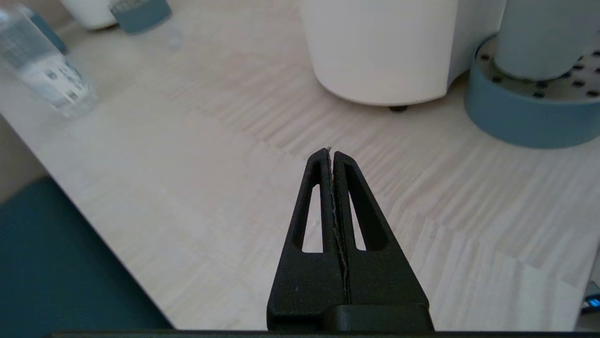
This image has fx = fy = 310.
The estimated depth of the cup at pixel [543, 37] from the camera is 223 mm.
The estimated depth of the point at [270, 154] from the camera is 332 mm.
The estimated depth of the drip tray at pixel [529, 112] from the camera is 241 mm.
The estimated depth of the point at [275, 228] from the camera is 271 mm.
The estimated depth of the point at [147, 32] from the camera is 669 mm.
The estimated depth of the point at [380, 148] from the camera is 301 mm.
